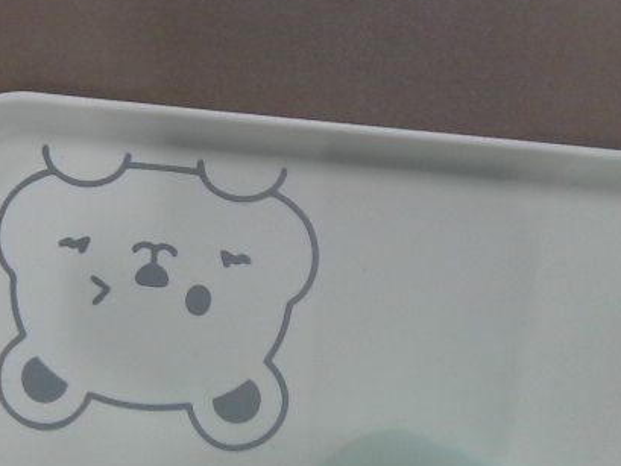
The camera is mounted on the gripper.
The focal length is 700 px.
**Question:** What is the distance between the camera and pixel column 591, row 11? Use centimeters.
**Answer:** 23.0cm

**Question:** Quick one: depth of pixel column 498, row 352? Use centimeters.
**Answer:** 22.4cm

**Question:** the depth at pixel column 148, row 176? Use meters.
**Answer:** 0.221m

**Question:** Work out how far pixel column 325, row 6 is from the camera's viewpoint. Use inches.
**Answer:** 8.9in

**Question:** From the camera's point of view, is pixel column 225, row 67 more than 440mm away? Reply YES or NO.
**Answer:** NO

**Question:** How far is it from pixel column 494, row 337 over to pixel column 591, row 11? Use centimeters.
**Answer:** 10.8cm

